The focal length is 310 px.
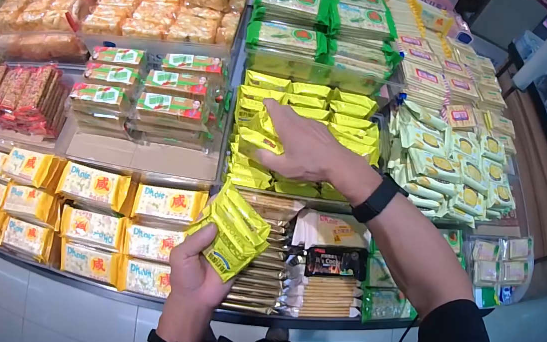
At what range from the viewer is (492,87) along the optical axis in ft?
2.75

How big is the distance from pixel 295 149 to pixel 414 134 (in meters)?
0.25

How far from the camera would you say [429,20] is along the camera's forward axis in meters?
0.74

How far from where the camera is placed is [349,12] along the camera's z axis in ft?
1.60

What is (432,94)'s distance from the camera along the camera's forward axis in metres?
0.55

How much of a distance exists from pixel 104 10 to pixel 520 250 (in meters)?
1.14

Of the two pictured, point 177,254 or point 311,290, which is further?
point 311,290

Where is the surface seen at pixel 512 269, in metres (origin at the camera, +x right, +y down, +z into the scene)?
(0.650, 0.272, 0.620)

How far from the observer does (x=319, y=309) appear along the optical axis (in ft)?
1.67

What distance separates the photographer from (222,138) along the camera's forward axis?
20.65 inches

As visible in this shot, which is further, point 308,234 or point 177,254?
point 308,234

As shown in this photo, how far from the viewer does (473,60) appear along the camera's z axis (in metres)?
0.80

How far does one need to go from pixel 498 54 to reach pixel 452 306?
106.7 cm

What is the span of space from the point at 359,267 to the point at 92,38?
0.64m

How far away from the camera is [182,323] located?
323mm

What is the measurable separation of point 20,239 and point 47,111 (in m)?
0.26

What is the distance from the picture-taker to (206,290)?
1.114ft

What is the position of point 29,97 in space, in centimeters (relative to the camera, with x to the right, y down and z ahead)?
(-47.9, -14.1, 45.3)

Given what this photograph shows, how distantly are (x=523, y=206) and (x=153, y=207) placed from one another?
1.04 metres

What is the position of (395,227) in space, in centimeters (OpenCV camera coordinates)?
(14.1, 6.6, 33.5)
